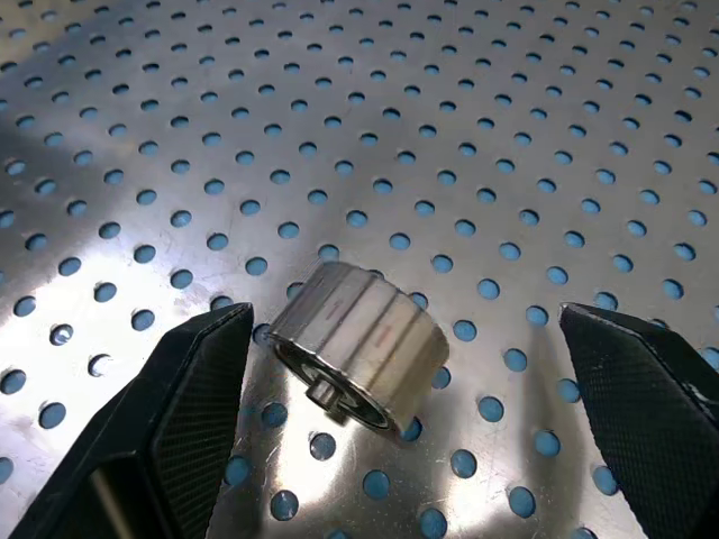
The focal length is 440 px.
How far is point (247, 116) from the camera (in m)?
0.16
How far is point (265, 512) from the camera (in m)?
0.10
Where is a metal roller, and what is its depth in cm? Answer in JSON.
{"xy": [367, 350], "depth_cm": 8.7}
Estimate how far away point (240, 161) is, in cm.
14.9
